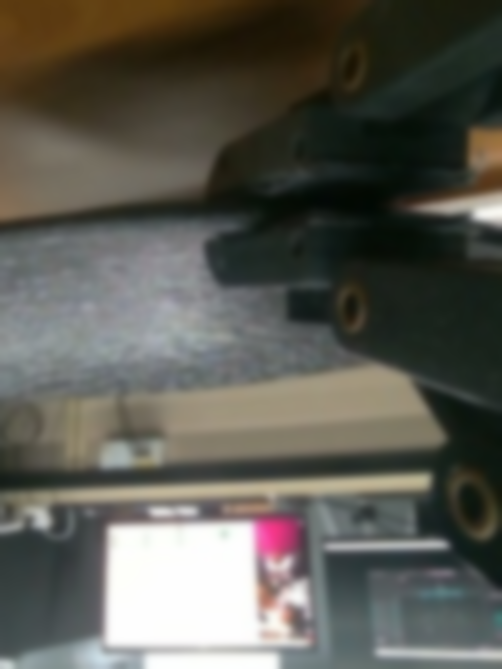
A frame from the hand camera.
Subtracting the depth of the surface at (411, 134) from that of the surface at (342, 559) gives 1.70 meters.
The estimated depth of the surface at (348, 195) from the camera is 0.09 meters.
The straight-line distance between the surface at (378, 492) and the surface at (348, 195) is 1.61 meters.
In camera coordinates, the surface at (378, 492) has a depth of 1.60 meters.
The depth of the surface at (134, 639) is 1.77 meters.
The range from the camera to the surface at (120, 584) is 1.82 meters.
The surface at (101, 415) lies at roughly 1.64 meters from the camera.
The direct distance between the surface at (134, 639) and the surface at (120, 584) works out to 0.15 meters.
